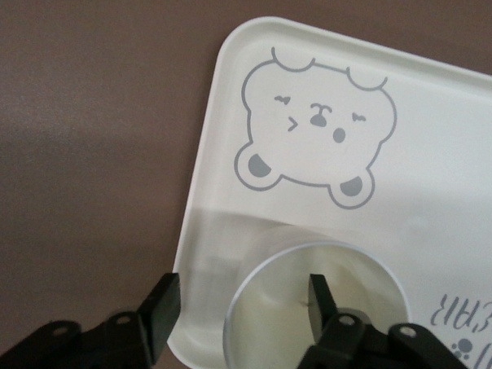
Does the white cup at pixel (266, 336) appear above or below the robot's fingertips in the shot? The white cup at pixel (266, 336) appears below the robot's fingertips in the shot.
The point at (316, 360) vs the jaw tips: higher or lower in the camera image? In the camera image, the point at (316, 360) appears lower than the jaw tips.
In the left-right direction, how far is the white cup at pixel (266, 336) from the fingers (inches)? That's 0.5in to the right.
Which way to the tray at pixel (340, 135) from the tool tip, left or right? Going by the photo, right.
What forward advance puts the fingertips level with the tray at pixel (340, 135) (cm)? Roughly 5.0cm ahead of the tips.
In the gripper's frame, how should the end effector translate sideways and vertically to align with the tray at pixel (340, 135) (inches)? It's 2.4in to the right and 3.4in up in the gripper's frame.
